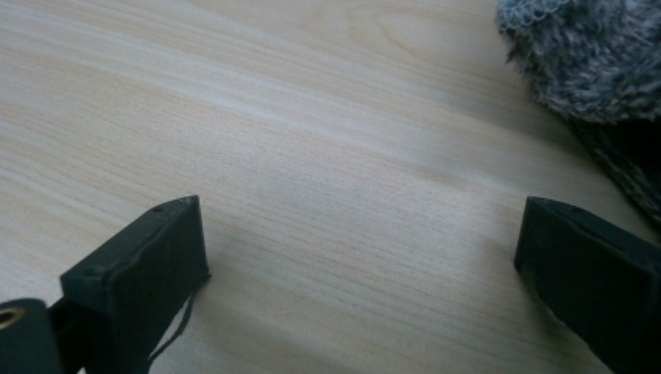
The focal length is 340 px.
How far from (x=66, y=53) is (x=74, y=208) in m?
0.079

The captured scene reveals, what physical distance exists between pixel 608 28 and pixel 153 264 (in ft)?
0.411

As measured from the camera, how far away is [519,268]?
10.0 cm

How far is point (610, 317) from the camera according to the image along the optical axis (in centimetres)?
6.4

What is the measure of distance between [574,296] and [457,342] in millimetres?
32

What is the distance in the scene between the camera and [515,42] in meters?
0.086

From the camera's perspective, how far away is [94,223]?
0.108m

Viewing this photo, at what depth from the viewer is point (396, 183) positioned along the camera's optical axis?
0.115m

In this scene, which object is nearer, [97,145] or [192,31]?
[97,145]

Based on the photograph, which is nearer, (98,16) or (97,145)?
(97,145)

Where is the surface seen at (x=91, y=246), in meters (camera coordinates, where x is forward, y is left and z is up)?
(0.105, 0.074, -0.018)

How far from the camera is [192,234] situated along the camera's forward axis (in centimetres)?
8.0

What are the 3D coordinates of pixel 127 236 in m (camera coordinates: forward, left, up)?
(0.066, 0.040, -0.009)

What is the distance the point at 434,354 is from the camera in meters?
0.091

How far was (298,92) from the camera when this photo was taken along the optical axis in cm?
13.4

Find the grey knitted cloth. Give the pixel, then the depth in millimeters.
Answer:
(593, 64), 93 millimeters

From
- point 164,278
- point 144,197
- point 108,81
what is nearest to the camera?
point 164,278

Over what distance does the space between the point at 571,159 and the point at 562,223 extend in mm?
59
